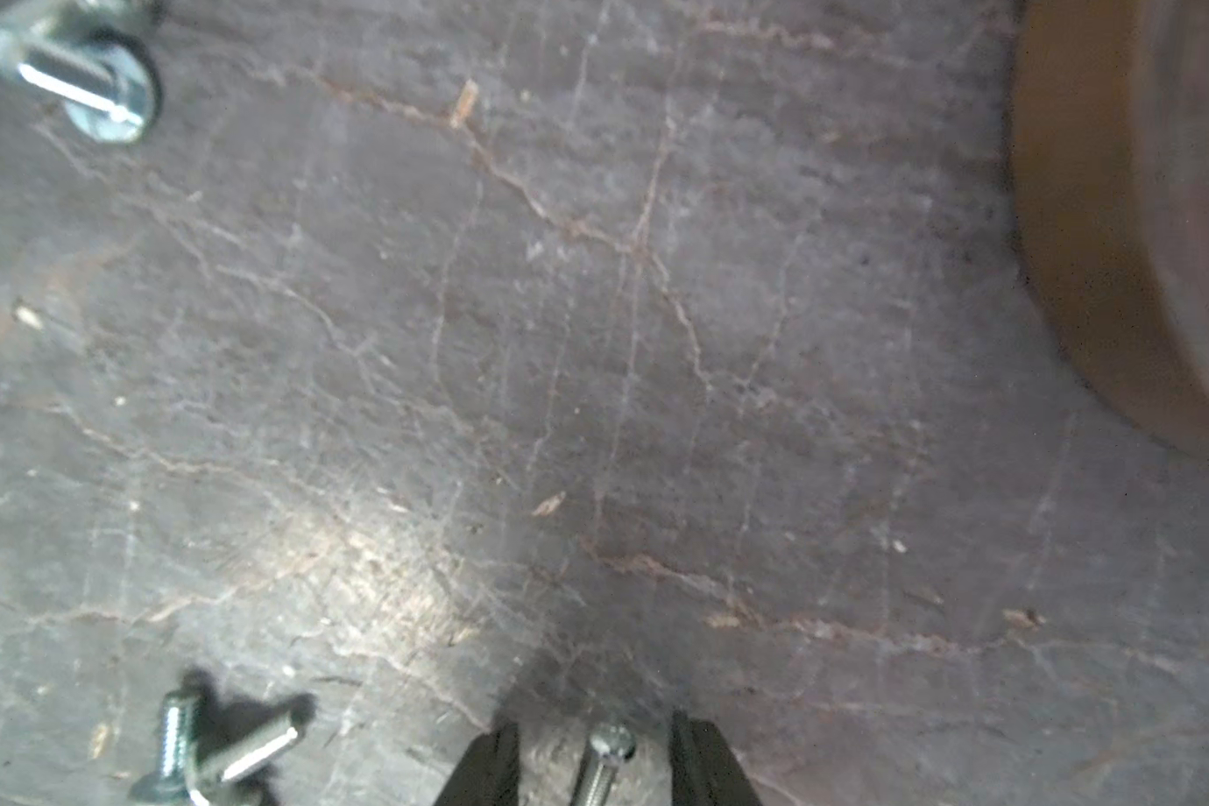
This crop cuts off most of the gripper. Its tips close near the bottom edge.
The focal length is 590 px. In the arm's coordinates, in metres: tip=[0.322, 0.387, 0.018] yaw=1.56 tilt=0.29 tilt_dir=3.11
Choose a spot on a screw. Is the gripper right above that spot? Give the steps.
Screw: pixel (611, 747)
Spot straight below the gripper: (599, 756)
Error right in the picture ≈ 0.002 m
Error up in the picture ≈ 0.001 m
Picture right, in the arm's axes = (cos(yaw), sin(yaw)) = (cos(1.56), sin(1.56)) = (0.011, 1.000)
Picture up, in the arm's axes = (-sin(yaw), cos(yaw)) = (-1.000, 0.011)
Move = error right * picture right + error up * picture up = 0.002 * (0.011, 1.000) + 0.001 * (-1.000, 0.011) = (-0.001, 0.002) m
Target = tip + move = (0.322, 0.387) + (-0.001, 0.002) = (0.321, 0.389) m
Distance to move = sqrt((-0.001)^2 + 0.002^2) = 0.002 m
Lined up (within 0.02 m)? 0.002 < 0.02, so yes
